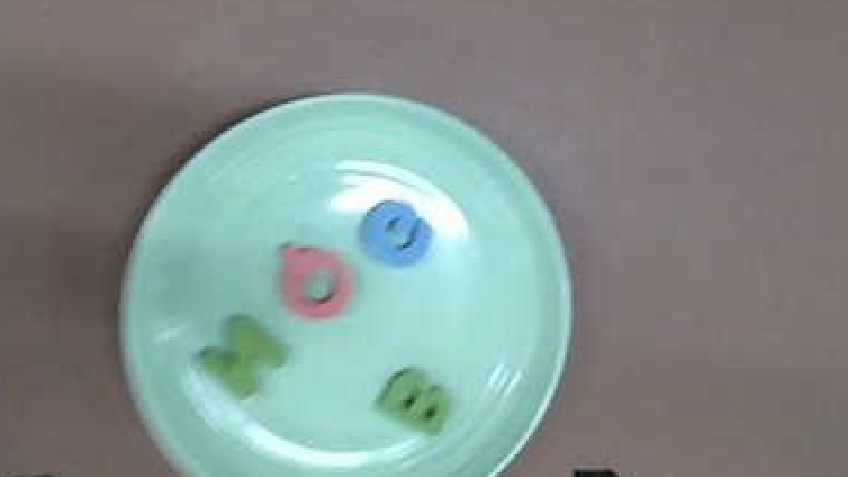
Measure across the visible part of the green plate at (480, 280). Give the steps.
Physical size ≈ 20.0 cm
Edge pixels: (120, 316), (570, 316)
Size in pixels = 570 - 120 = 450 px
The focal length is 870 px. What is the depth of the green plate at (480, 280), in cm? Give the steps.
Depth = focal length · physical size / size in pixels = 870 · 20.0 / 450 = 38.7 cm
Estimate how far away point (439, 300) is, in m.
0.408
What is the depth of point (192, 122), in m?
0.399
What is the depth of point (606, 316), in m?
0.422
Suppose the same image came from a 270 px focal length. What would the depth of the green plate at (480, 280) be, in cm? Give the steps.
Depth = focal length · physical size / size in pixels = 270 · 20.0 / 450 = 12.0 cm
